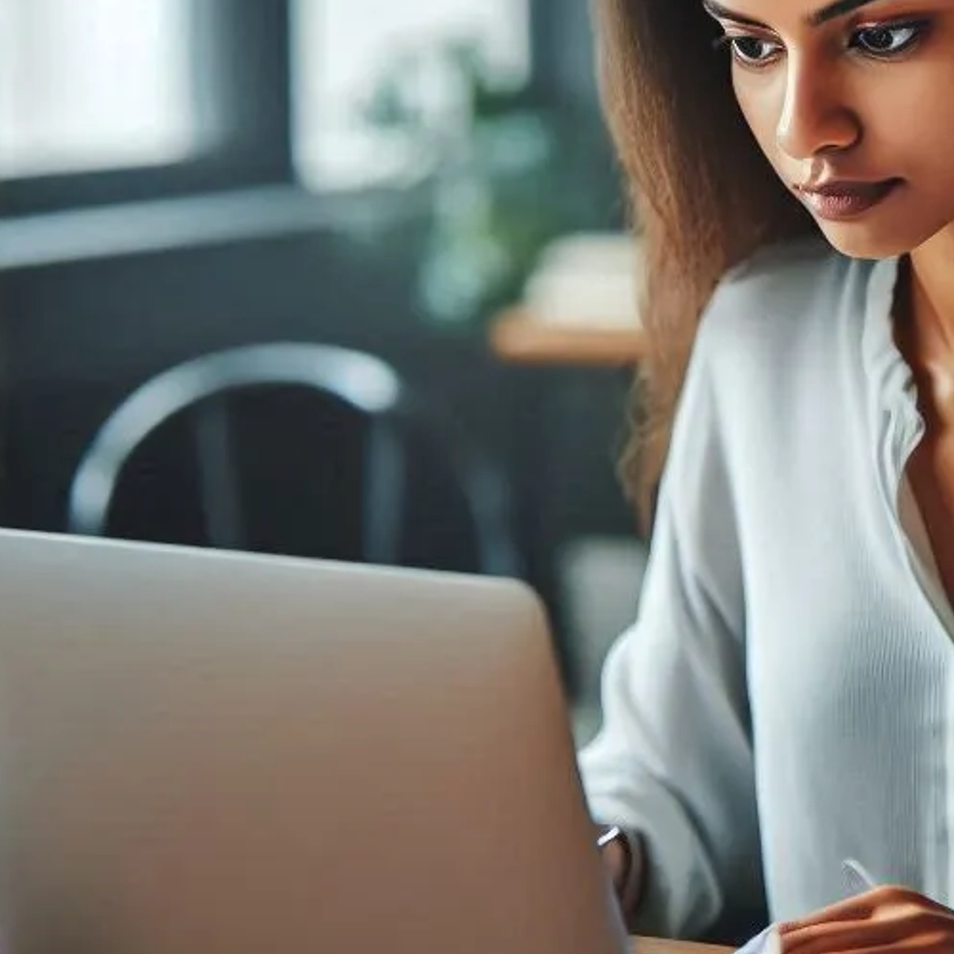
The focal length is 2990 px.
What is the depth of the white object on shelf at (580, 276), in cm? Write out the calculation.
Opposite edges: (522, 292), (640, 292)
True span ≈ 17.5 cm
Span in the image = 640 - 522 = 118 px
Distance = focal length × true span / span in the image = 2990 × 17.5 / 118 = 443.4 cm
